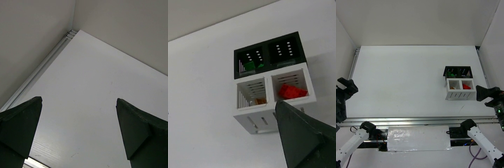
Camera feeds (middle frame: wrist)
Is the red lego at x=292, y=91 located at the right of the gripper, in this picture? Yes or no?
yes
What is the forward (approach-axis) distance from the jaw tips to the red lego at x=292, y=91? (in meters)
0.194 m
